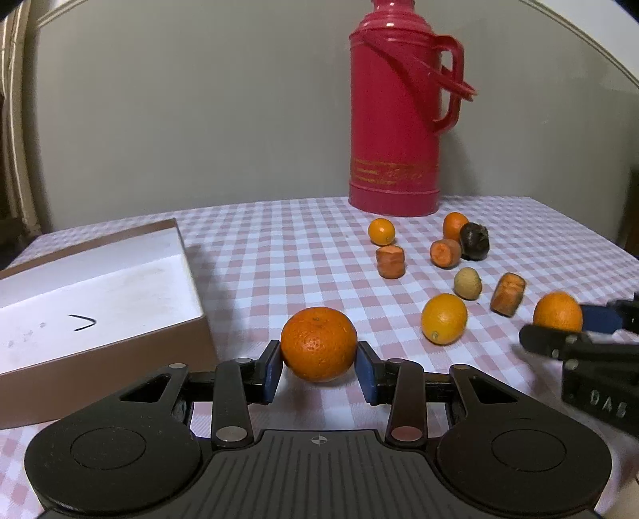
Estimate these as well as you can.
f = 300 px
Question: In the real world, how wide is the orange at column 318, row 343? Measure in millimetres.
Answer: About 37 millimetres

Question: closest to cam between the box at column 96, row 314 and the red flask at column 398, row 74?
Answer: The box

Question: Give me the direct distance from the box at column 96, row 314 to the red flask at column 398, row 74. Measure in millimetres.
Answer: About 455 millimetres

